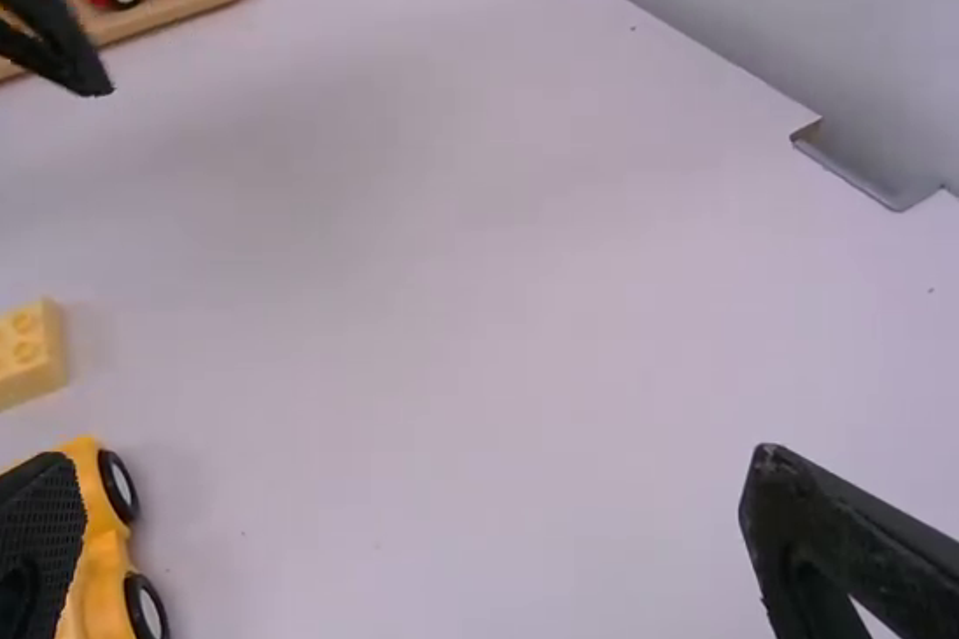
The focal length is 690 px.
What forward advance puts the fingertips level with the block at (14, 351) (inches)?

6.4 in

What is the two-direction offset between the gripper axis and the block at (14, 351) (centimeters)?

Left by 16.2 cm, down by 9.3 cm

